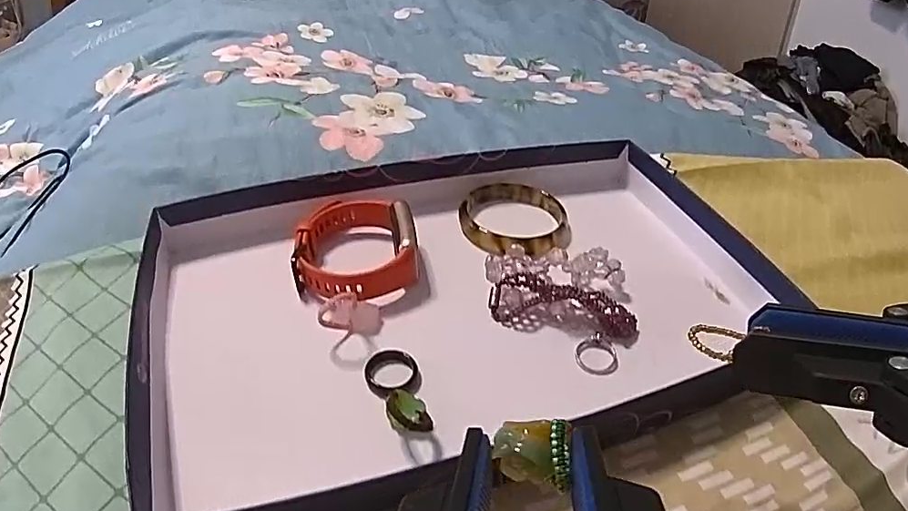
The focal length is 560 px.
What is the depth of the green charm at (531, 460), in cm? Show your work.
True size ~ 1.4 cm
Opposite edges: (531, 483), (532, 421)
Apparent size = sqrt((532 - 531)**2 + (483 - 421)**2) = 62 px
Depth = focal length * true size / apparent size = 560 * 1.4 / 62 = 12.6 cm
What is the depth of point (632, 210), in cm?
35.3
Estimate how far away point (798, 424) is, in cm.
23.5
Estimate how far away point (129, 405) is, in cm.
15.8
